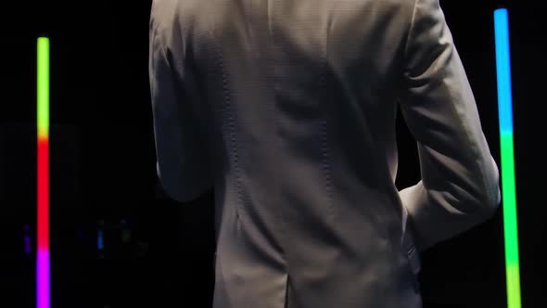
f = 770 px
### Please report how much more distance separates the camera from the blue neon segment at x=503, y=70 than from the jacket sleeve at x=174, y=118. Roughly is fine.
Estimated 35 inches.

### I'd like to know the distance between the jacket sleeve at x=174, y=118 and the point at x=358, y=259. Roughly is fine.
Roughly 14 inches.

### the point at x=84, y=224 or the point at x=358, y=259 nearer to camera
Pretty sure it's the point at x=358, y=259.

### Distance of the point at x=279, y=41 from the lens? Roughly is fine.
Close to 43 inches.

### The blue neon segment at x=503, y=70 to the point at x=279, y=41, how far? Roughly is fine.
Best guess: 45 inches.

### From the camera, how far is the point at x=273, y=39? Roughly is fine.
About 43 inches.

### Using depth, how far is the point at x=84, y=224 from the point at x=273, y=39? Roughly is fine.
About 71 inches apart.

